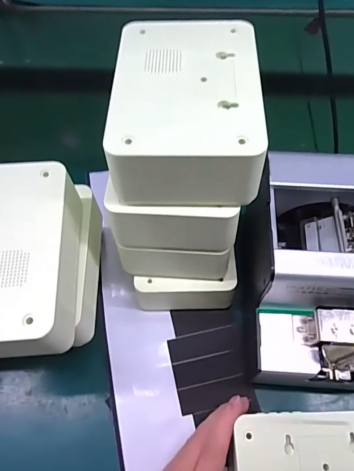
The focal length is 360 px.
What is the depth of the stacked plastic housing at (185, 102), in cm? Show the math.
Endpoints: (185, 20), (185, 205)
Real size ≈ 14.0 cm
Size in the image = 205 - 20 = 185 px
Depth = focal length · real size / size in the image = 360 · 14.0 / 185 = 27.2 cm
